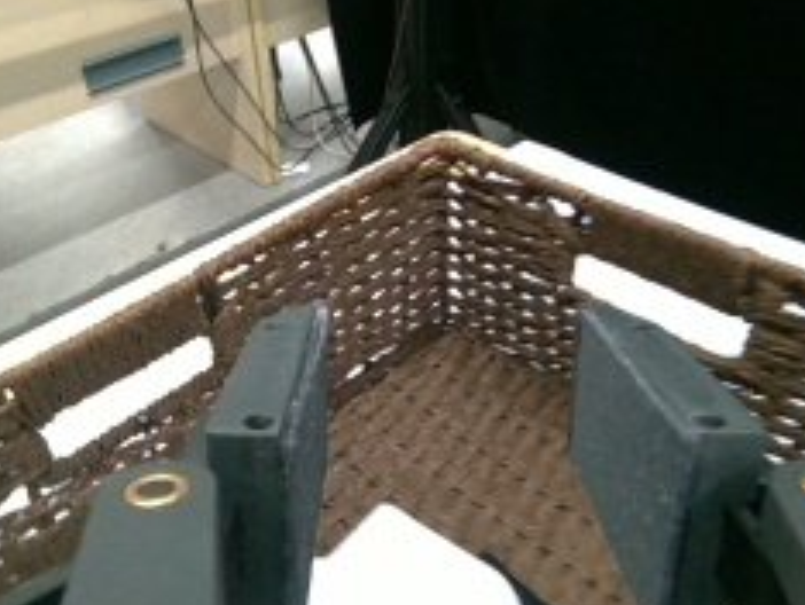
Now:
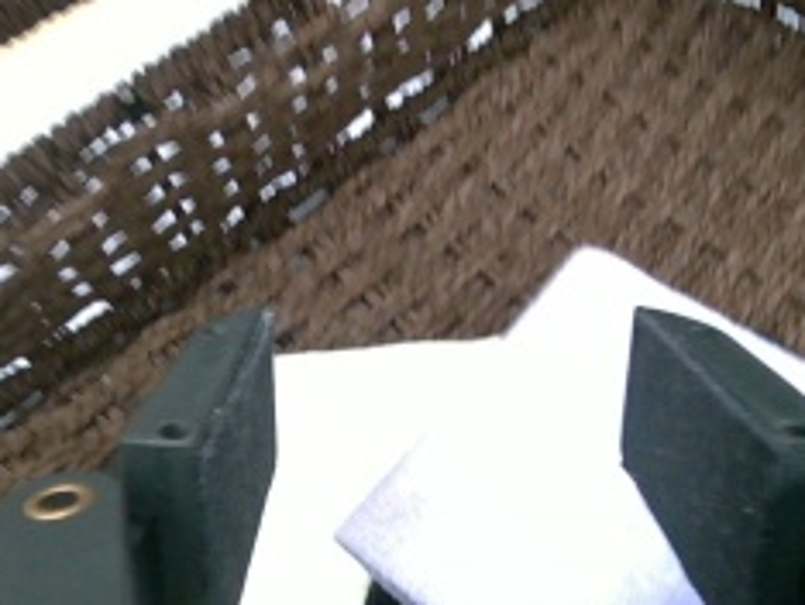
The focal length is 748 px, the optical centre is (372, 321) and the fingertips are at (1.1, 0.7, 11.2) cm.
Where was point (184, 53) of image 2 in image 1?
[175, 395]
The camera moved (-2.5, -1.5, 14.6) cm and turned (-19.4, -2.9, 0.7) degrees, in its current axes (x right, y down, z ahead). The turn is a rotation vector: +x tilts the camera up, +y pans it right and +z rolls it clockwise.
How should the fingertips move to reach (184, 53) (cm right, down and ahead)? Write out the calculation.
Same point in image 1: (175, 395)
Lens distortion: small
With the camera's turn undone = (175, 395) rotated by (19.4, 2.9, -0.7) degrees = (210, 141)
Disparity in y = 141 − 53 = 88 px
Pixels from centre = 141 − 321 = -180 px
Depth = (focal length × move down − pixels from centre × move ahead) ÷ disparity = (748 × (-1.5) − (-180) × 14.6) ÷ 88 = (-1122 − (-2628)) ÷ 88 = 1506 ÷ 88 = 17.1 cm
Right of the camera = (x − centre x) × depth ÷ focal length = (184 − 372) × 17.1 ÷ 748 = -4.3 cm
Down from the camera = (y − centre y) × depth ÷ focal length = (53 − 321) × 17.1 ÷ 748 = -6.1 cm
From the fingertips = (right, down, depth) − fingertips = (-4.3, -6.1, 17.1) − (1.1, 0.7, 11.2) = (-5.4, -6.8, 5.9) cm
Between the fingers? no
